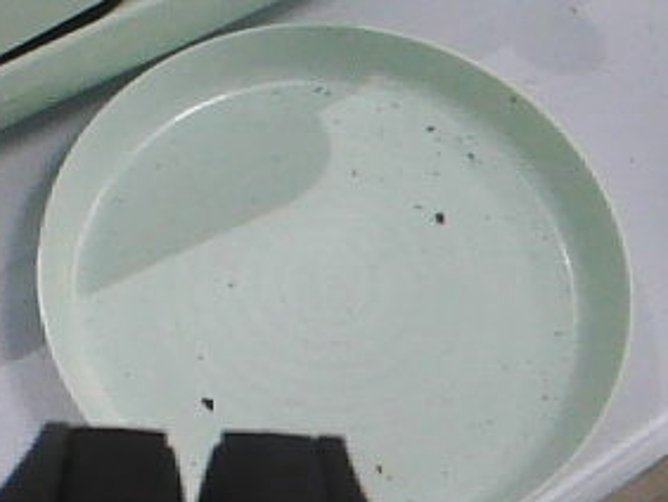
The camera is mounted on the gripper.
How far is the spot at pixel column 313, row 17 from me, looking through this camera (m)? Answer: The camera is 0.434 meters from the spot at pixel column 313, row 17.
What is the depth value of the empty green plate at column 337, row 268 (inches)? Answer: Depth: 15.1 inches.
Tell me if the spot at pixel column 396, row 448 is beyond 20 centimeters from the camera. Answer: yes
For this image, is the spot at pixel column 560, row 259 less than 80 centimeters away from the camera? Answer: yes
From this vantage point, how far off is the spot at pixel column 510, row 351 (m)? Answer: 0.376 meters or so.
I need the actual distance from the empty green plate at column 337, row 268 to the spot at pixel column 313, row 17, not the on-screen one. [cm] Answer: My estimate is 10.6 centimeters.
